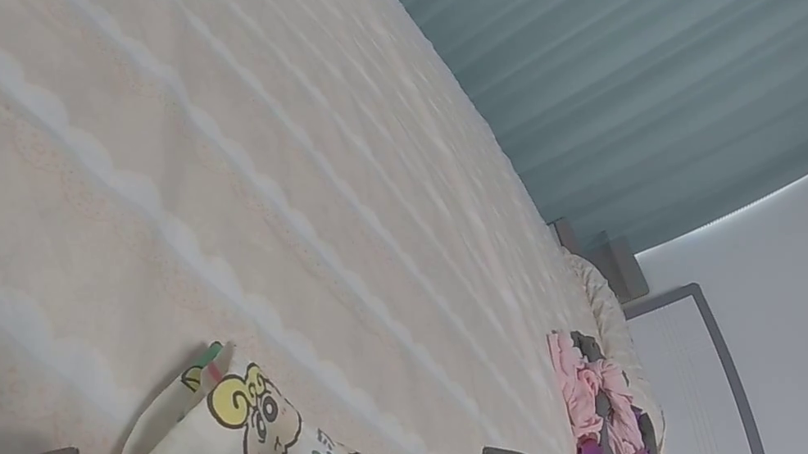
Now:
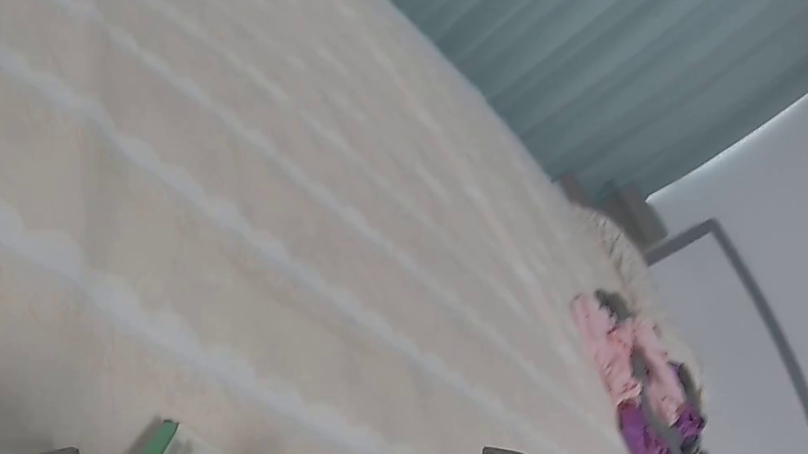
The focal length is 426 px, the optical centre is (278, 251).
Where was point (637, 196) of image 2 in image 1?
[626, 251]
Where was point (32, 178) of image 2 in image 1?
[121, 126]
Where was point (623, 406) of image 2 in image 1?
[583, 439]
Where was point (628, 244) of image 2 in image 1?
[609, 295]
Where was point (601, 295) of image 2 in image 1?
[576, 336]
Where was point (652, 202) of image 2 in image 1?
[640, 259]
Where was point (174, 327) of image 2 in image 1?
[225, 272]
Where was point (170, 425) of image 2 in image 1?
[215, 346]
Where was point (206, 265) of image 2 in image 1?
[252, 228]
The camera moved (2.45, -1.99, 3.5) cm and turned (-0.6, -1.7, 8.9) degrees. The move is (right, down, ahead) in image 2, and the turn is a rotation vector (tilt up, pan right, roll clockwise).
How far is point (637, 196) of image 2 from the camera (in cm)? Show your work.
In image 1: (626, 251)
Lens distortion: too large to triangulate
Depth by eye ≈ 153.9 cm
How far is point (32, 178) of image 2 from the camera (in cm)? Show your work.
In image 1: (121, 126)
Lens distortion: too large to triangulate
Depth by eye ≈ 16.4 cm
